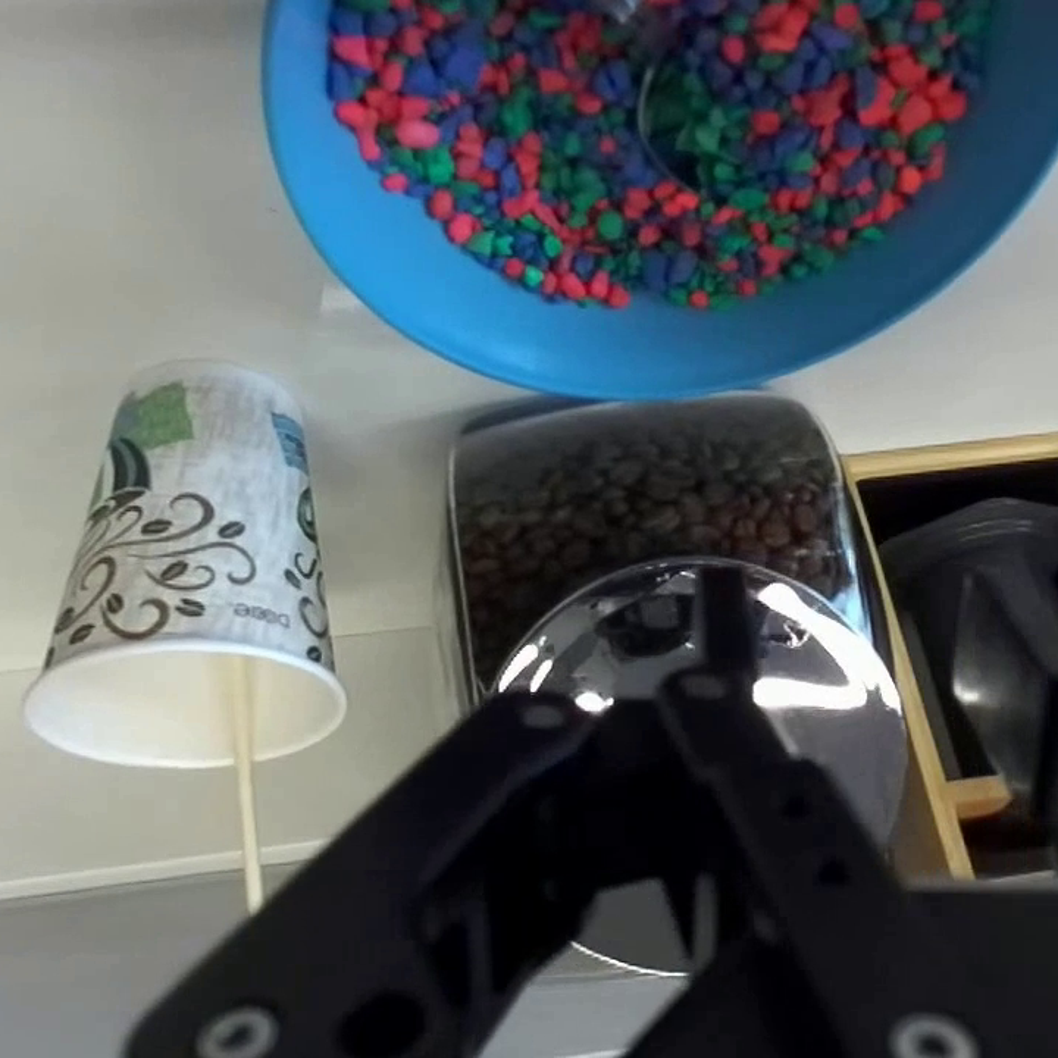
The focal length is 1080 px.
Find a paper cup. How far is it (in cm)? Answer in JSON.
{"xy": [193, 560], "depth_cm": 31.8}
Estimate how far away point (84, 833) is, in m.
0.525
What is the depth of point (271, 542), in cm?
33.7
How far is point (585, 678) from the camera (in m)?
0.361
